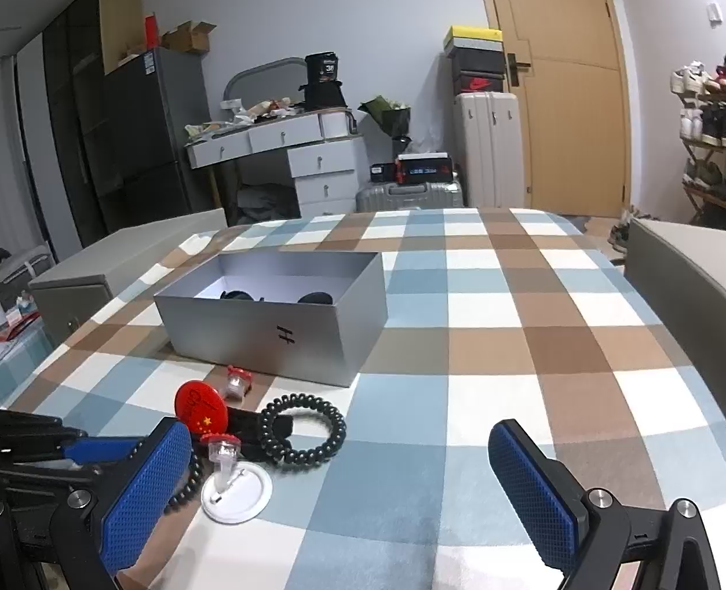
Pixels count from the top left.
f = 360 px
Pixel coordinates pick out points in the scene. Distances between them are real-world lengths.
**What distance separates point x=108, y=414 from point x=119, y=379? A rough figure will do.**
5cm

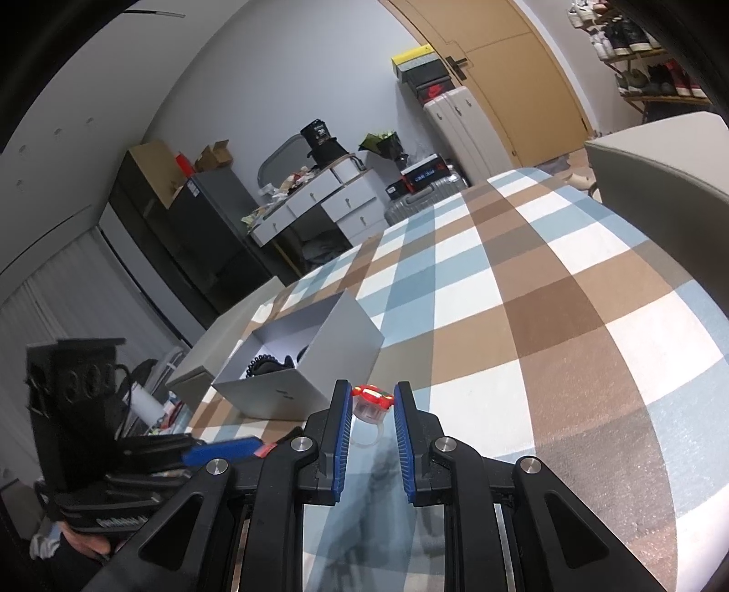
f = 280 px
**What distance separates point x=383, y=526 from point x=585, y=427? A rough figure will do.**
12cm

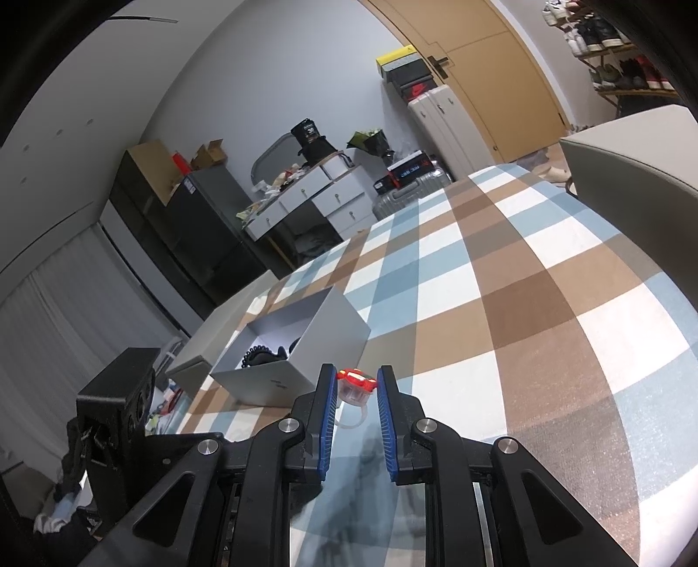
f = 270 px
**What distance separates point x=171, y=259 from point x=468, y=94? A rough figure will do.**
309cm

